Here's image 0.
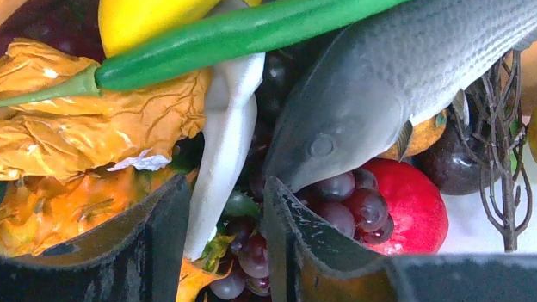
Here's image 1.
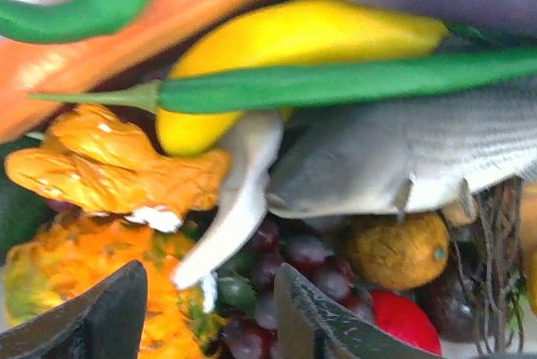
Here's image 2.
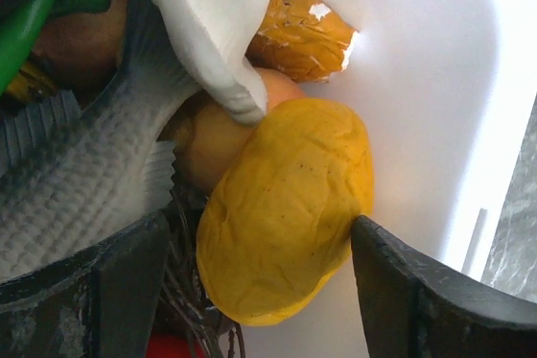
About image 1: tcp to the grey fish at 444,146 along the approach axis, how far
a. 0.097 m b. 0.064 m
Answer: b.
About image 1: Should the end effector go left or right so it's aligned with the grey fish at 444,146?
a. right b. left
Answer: a.
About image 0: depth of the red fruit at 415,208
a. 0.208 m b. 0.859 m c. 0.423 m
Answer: a.
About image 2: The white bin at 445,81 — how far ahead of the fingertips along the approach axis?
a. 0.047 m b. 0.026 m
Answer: a.
